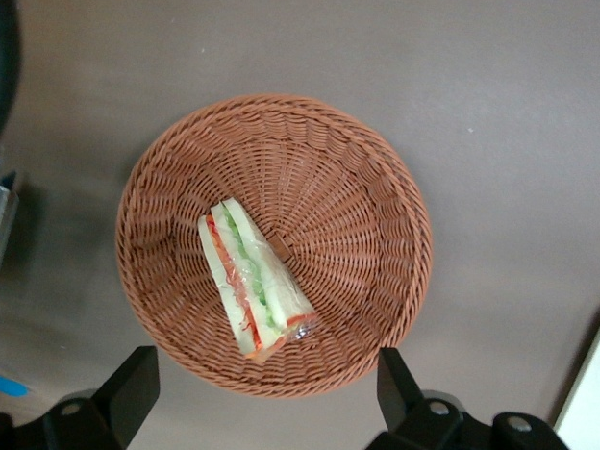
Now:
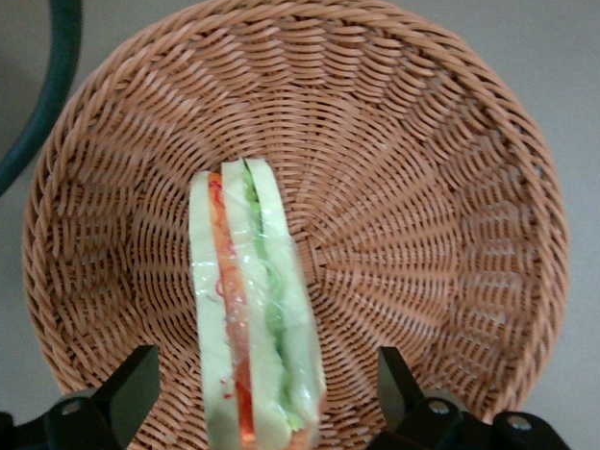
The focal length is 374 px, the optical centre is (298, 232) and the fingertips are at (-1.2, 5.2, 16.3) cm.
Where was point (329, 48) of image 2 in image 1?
[288, 124]
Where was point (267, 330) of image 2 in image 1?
[254, 294]
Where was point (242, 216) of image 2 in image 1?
[229, 237]
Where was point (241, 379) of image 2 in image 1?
[250, 320]
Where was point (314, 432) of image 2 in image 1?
[291, 334]
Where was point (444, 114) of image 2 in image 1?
[361, 161]
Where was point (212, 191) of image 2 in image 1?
[210, 227]
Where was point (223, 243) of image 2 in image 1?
[224, 256]
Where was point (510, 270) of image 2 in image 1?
[402, 254]
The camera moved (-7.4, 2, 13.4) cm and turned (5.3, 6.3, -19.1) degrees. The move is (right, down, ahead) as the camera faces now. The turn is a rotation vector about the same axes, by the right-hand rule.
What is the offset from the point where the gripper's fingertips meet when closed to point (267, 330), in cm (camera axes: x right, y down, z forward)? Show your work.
Match in image 1: (254, 294)
Lens distortion: small
Corrected for the turn = (254, 294) rotated by (-5.3, -6.3, 19.1) degrees = (186, 306)
Parallax in x = 186 - 267 = -81 px
Pixels from centre = 186 - 298 = -112 px
Depth = (focal length · move right - pixels from centre · move ahead) / parallax = (374 · (-7.4) - (-112) · 13.4) / (-81) = (-2767.6 - (-1500.8)) / (-81) = -1266.8 / (-81) = 15.6 cm
Right of the camera = (x - centre x) · depth / focal length = (267 - 298) · 15.6 / 374 = -1.3 cm
Down from the camera = (y - centre y) · depth / focal length = (330 - 232) · 15.6 / 374 = 4.1 cm
From the fingertips = (right, down, depth) - fingertips = (-1.3, 4.1, 15.6) - (-1.2, 5.2, 16.3) = (-0.1, -1.1, -0.7) cm
If I closed now, would that point be between the fingertips? maybe
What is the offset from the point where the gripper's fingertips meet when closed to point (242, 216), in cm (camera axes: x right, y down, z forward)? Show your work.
Match in image 1: (229, 237)
Lens distortion: small
Corrected for the turn = (229, 237) rotated by (-5.3, -6.3, 19.1) degrees = (182, 241)
Parallax in x = 182 - 242 = -60 px
Pixels from centre = 182 - 298 = -116 px
Depth = (focal length · move right - pixels from centre · move ahead) / parallax = (374 · (-7.4) - (-116) · 13.4) / (-60) = (-2767.6 - (-1554.4)) / (-60) = -1213.2 / (-60) = 20.2 cm
Right of the camera = (x - centre x) · depth / focal length = (242 - 298) · 20.2 / 374 = -3.0 cm
Down from the camera = (y - centre y) · depth / focal length = (216 - 232) · 20.2 / 374 = -0.9 cm
From the fingertips = (right, down, depth) - fingertips = (-3.0, -0.9, 20.2) - (-1.2, 5.2, 16.3) = (-1.8, -6.1, 3.9) cm
If I closed now, would that point be between the fingertips? no
